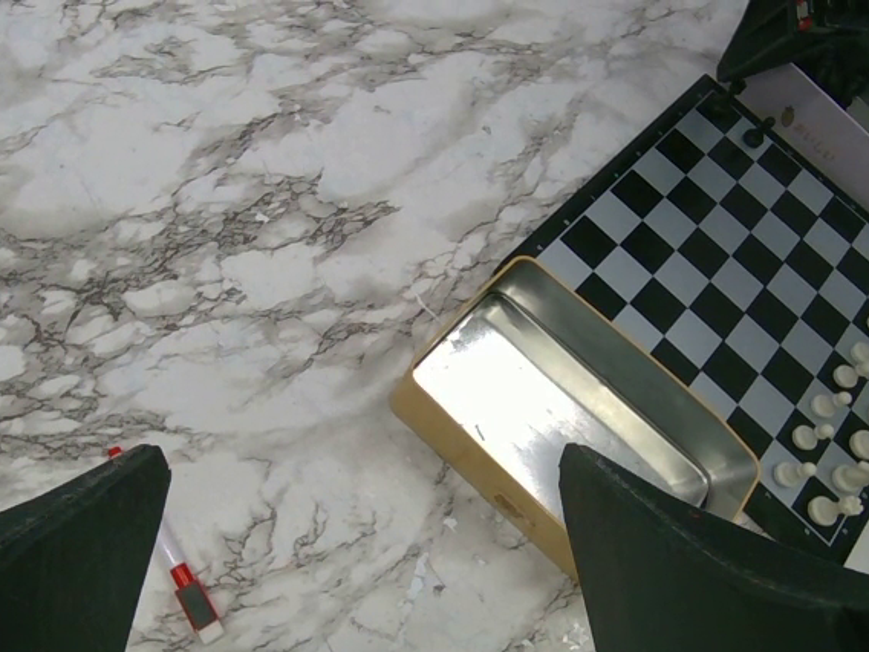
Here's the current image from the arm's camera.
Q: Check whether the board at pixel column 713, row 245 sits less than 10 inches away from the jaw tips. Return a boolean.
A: False
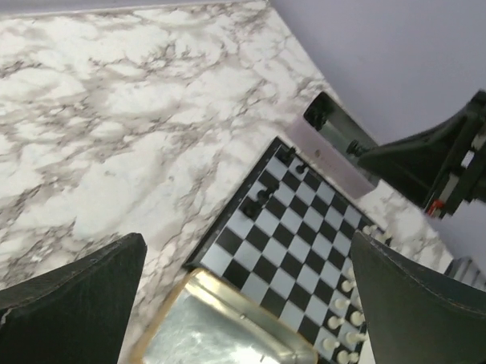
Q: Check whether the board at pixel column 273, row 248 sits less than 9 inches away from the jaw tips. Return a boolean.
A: False
